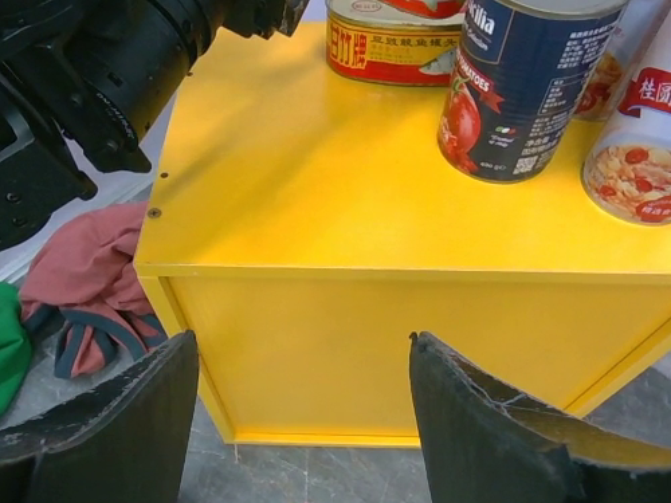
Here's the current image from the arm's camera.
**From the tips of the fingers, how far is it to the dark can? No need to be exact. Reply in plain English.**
Around 20 cm to the dark can.

